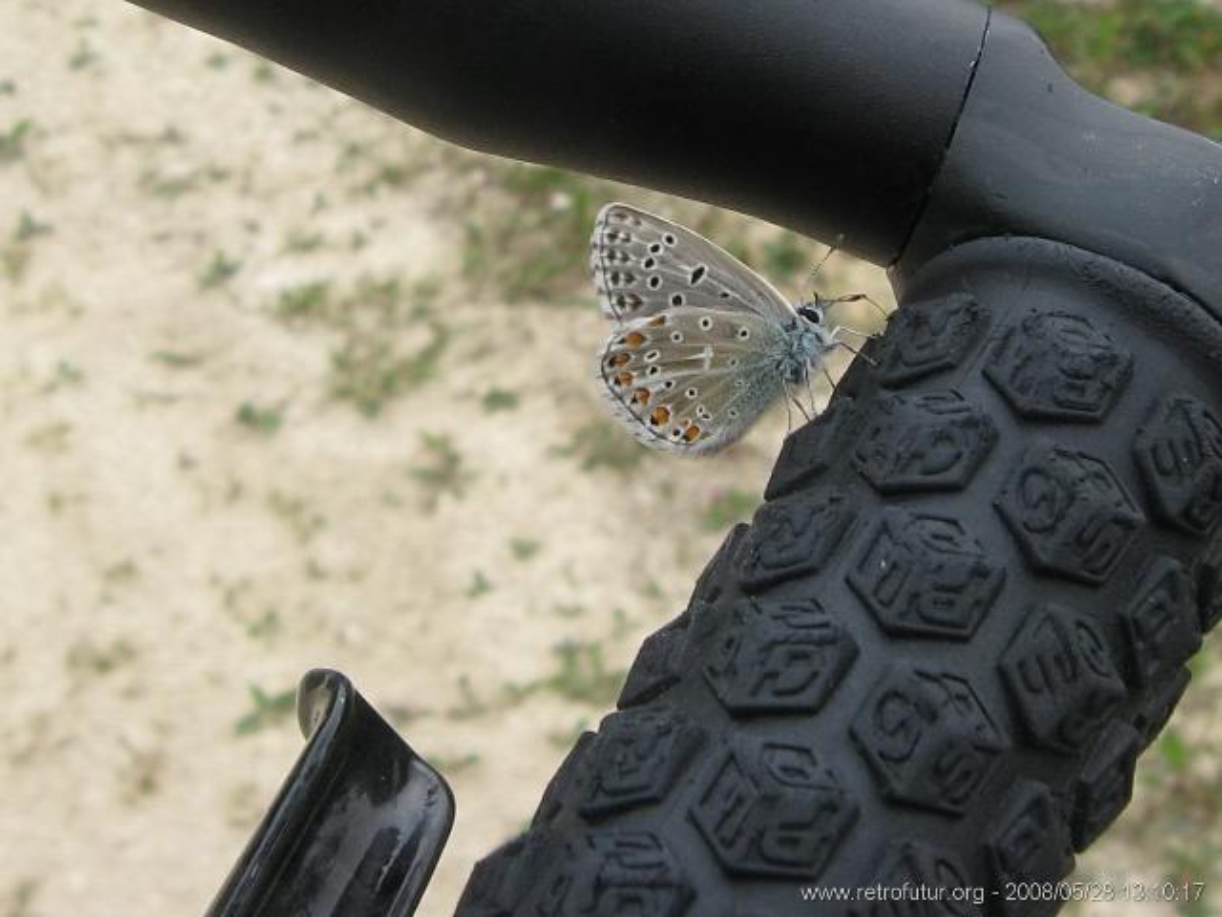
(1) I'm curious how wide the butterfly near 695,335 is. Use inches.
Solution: 0.7 in
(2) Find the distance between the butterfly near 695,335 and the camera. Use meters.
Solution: 0.153 m
